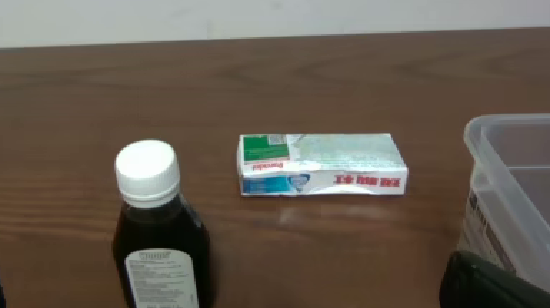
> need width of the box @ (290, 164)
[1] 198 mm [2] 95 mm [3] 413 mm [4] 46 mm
[4]
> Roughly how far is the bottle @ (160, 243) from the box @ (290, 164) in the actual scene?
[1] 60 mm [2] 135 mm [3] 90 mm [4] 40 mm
[2]
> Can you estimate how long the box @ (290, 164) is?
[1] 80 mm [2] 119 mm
[2]
